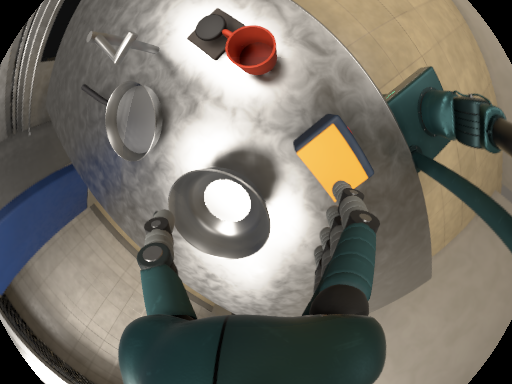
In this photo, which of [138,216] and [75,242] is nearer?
[138,216]

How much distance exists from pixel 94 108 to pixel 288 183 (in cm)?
76.3

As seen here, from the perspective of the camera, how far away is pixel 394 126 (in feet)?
1.00

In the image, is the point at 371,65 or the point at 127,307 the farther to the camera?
the point at 127,307

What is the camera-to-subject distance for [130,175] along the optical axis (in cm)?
50.0

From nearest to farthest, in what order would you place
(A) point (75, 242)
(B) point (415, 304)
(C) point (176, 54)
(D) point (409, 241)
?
(C) point (176, 54)
(D) point (409, 241)
(B) point (415, 304)
(A) point (75, 242)

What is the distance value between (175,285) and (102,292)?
3.00m

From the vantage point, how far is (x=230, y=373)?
17 mm

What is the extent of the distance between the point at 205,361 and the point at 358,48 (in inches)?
60.51

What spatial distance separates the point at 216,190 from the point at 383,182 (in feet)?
1.50

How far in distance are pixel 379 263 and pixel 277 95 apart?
672 mm

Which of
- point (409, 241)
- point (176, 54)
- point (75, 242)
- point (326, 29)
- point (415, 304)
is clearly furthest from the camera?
point (75, 242)

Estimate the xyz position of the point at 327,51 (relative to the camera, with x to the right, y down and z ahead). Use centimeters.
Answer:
(15.5, -30.5, 26.3)

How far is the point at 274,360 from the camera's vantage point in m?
0.02

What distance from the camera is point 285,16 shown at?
236 mm

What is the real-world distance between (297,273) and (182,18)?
2.914 ft

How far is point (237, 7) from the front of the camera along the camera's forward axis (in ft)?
0.77

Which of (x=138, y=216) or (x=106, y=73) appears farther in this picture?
(x=138, y=216)

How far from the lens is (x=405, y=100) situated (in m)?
0.33

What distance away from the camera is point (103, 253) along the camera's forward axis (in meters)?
1.86

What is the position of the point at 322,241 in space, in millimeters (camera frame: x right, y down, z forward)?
(57, 43, 137)

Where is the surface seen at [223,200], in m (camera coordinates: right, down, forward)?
(-0.090, 0.023, 0.470)

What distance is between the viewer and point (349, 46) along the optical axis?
803 mm
